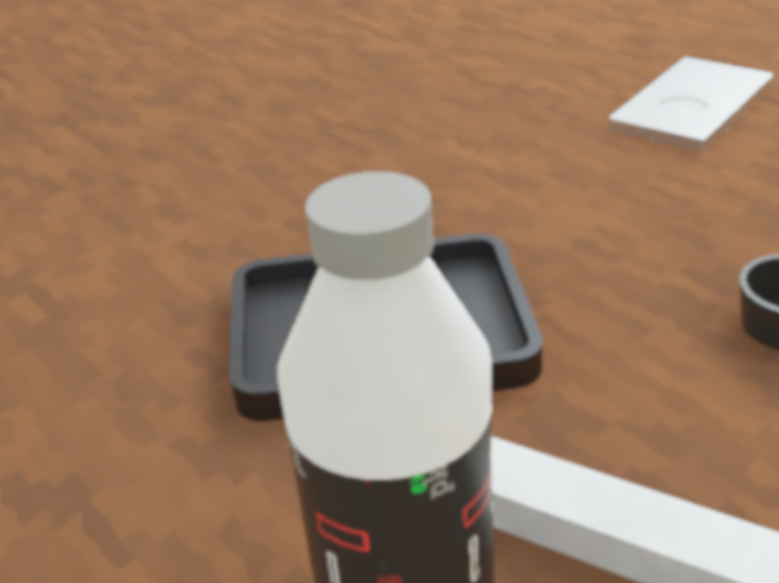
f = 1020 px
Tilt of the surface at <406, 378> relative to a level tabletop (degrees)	64
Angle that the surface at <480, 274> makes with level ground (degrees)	0
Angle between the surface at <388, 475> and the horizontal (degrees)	89
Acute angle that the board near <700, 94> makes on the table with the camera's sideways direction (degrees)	52
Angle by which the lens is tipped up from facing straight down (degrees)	56
